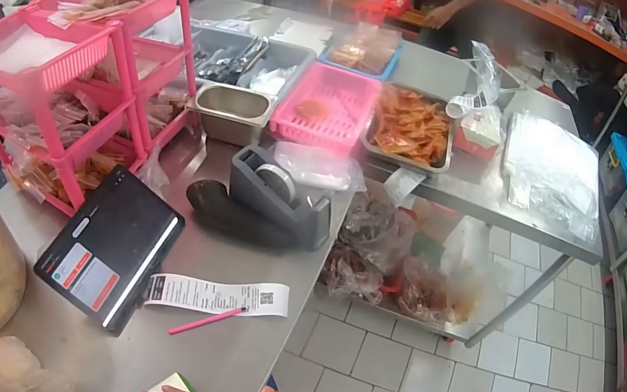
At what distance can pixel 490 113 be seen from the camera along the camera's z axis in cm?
87.0

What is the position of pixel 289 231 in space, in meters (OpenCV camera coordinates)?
(-0.042, 0.061, 0.670)

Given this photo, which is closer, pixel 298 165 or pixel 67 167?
pixel 67 167

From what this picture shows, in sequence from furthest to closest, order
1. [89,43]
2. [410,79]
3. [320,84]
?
1. [410,79]
2. [320,84]
3. [89,43]

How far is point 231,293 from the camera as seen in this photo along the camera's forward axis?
607 millimetres

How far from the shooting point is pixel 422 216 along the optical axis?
147.4 centimetres

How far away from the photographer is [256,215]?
66.9 cm

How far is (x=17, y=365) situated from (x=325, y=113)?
0.828 meters

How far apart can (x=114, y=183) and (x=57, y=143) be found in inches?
5.89

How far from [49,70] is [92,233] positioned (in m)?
0.268

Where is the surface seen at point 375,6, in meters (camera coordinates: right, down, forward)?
(0.407, -1.121, 2.109)

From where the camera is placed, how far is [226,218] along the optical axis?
66.8cm

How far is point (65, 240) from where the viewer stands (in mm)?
505

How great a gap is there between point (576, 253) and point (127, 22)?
1.063 metres

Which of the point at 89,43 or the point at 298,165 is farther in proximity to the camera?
the point at 298,165

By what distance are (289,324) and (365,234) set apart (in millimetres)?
791

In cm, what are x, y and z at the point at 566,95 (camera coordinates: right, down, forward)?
(175.0, -62.8, 215.3)

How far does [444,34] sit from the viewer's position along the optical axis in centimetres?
194.4

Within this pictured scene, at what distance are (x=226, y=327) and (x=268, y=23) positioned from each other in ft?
3.264

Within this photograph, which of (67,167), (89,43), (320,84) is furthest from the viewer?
(320,84)

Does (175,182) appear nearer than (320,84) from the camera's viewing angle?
Yes

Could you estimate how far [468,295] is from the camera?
1320 mm

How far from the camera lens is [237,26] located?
106.1 centimetres
